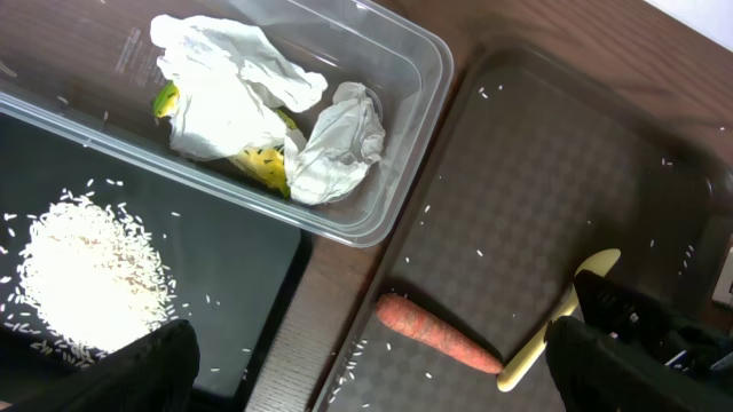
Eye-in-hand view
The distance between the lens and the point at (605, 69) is thirty-four centimetres.
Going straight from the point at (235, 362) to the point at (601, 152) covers thirty-seven centimetres.
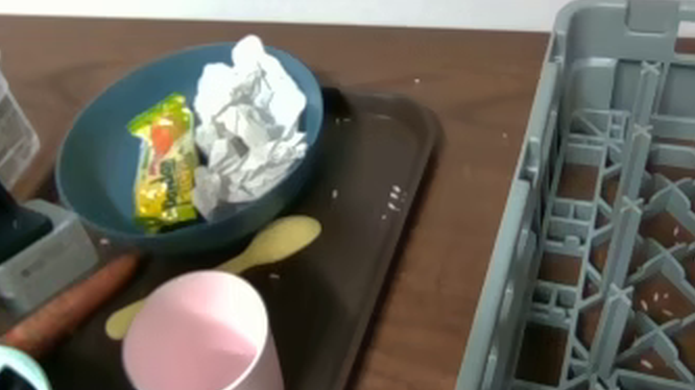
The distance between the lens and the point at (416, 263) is forty-five centimetres.
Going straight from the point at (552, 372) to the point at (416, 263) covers eleven centimetres.
